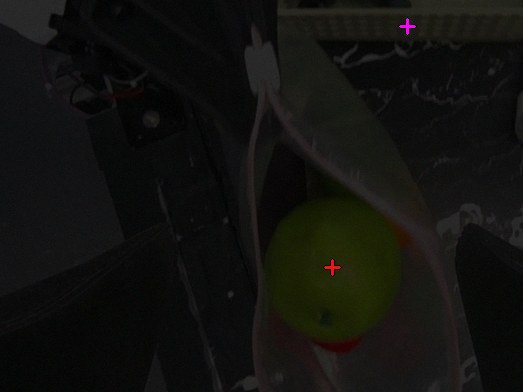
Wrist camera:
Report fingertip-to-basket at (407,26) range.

around 15.2 inches

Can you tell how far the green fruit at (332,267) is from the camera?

around 9.6 inches

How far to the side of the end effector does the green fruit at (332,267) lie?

0.3 inches right

